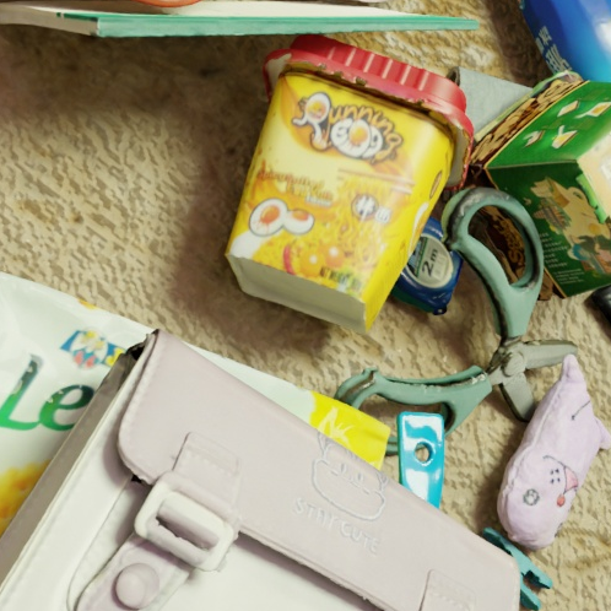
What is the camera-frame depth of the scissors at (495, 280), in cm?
63.2
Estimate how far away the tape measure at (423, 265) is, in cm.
67.0
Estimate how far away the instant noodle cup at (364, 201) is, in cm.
60.0
